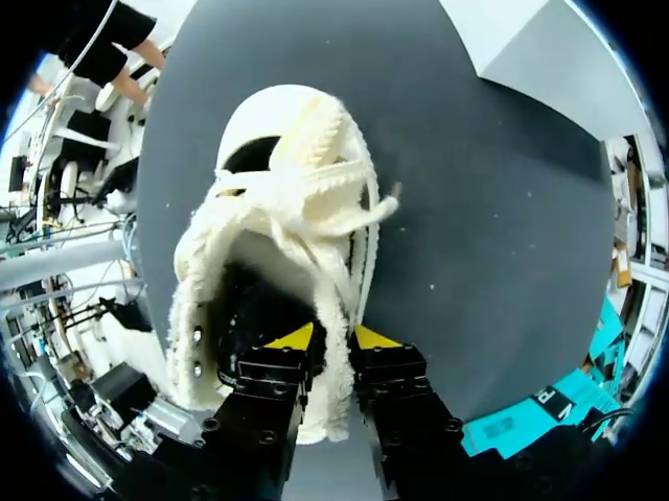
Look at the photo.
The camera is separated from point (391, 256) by 15.6 cm.
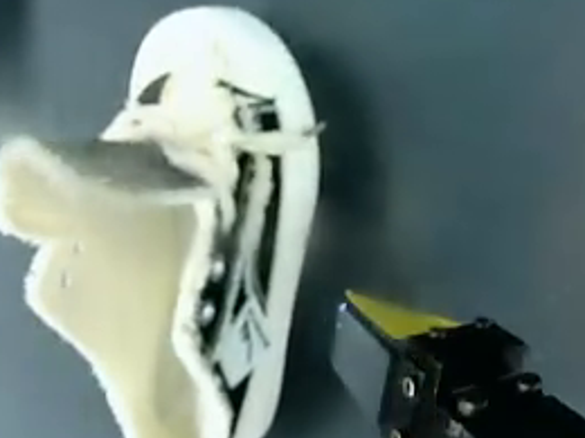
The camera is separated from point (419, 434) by 8.1 cm.
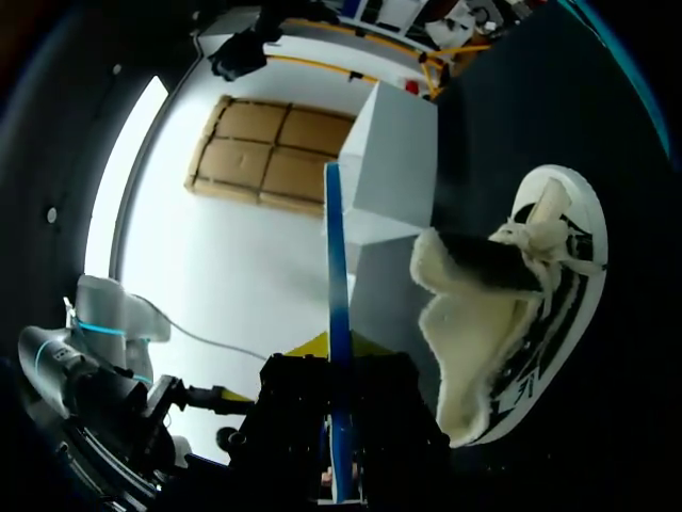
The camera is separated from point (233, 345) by 139.4 cm.
